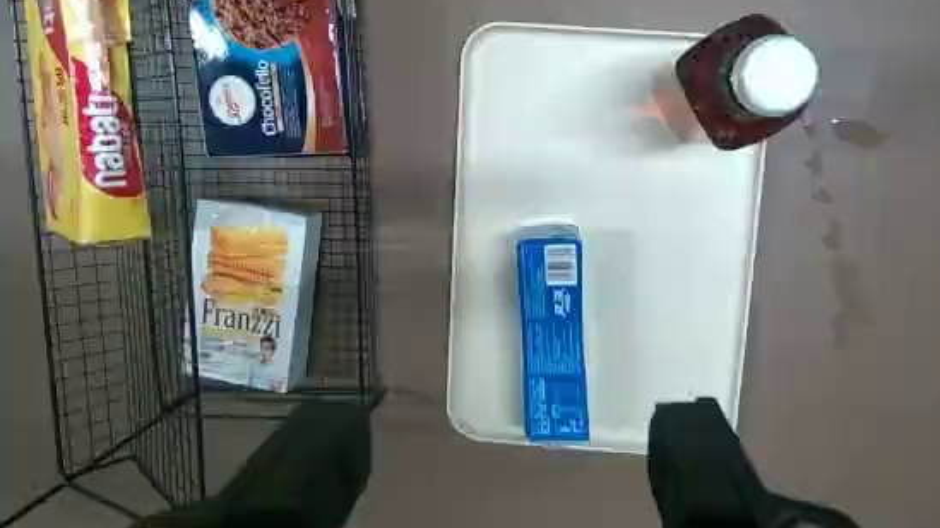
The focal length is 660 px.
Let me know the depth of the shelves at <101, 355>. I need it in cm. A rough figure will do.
It's roughly 62 cm from the lens.
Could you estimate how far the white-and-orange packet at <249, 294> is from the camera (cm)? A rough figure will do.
56 cm from the camera.
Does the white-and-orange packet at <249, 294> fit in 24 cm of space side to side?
Yes.
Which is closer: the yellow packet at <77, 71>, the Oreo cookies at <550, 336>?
The closer one is the yellow packet.
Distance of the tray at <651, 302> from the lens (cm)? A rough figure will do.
It's roughly 60 cm from the lens.
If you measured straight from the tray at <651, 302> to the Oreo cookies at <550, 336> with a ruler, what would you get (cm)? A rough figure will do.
I'd say 11 cm.
